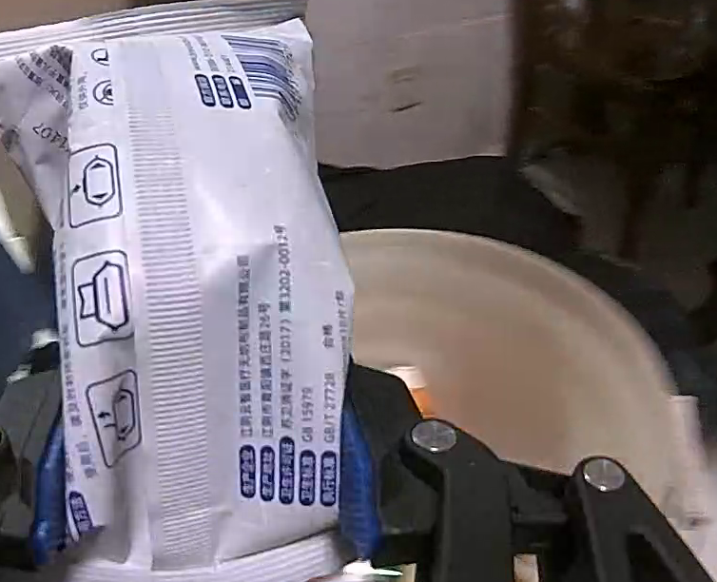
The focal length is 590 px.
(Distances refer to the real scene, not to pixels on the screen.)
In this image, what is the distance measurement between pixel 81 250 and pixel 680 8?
1619mm

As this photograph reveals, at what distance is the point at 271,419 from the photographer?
0.088 metres

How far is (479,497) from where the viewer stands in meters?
0.075

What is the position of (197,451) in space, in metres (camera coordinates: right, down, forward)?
(-0.023, 0.024, 0.082)

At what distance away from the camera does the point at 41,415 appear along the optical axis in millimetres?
81

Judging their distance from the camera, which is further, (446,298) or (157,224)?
(446,298)

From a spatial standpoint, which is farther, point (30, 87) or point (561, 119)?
point (561, 119)

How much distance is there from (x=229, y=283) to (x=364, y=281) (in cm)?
26.4

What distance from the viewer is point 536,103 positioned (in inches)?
54.05

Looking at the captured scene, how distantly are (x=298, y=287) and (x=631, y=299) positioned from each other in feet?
2.886

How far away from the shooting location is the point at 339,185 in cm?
113.4

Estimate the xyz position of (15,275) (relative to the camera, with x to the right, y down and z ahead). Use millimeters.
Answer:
(-425, -8, 639)

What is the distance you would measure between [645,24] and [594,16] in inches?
5.81

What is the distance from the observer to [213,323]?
3.31 inches

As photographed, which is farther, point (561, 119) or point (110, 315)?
point (561, 119)

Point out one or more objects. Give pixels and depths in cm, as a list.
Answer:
- fuller white packet [192, 302]: 8.2 cm

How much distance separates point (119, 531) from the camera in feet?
0.255

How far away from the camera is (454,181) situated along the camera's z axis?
1.180m
